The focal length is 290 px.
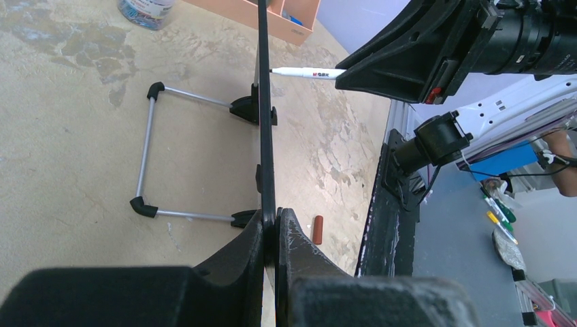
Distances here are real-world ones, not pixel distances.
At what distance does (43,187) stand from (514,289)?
38.07 inches

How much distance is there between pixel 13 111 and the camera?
245mm

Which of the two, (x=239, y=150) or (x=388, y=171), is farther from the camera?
(x=388, y=171)

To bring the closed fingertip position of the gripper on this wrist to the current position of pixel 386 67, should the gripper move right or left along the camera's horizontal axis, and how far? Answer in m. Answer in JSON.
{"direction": "right", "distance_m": 0.091}

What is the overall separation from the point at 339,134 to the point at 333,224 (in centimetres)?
18.9

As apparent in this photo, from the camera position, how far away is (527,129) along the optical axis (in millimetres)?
692

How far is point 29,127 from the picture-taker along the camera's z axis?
0.247 metres

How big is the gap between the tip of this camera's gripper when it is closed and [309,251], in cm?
5.8

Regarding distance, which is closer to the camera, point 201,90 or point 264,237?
point 264,237

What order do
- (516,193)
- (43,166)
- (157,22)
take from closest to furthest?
(43,166) < (157,22) < (516,193)

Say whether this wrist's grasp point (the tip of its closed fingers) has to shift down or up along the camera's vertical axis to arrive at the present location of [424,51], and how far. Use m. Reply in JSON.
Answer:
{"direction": "up", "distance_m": 0.119}

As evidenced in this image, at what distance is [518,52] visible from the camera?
0.744 ft

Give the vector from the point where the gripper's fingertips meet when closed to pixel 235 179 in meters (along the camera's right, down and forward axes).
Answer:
(-0.063, -0.009, 0.208)

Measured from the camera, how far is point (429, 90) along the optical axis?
0.848ft

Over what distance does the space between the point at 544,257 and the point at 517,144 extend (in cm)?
39.0

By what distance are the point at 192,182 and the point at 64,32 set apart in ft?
0.674

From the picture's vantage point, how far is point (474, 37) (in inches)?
8.36

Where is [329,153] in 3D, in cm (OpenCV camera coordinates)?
(6.3, -2.2, 50.3)

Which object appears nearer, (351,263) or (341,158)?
(351,263)

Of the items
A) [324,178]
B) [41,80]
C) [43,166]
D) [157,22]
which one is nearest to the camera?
[43,166]

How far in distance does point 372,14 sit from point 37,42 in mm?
676

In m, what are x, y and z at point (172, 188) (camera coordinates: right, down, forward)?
(-0.125, 0.023, 0.303)

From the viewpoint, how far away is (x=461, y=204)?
0.772m

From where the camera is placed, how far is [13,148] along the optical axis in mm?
234

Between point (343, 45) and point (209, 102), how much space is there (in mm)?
535

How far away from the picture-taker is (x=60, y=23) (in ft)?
1.000

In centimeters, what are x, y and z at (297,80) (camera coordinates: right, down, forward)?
(0.9, -15.9, 54.4)
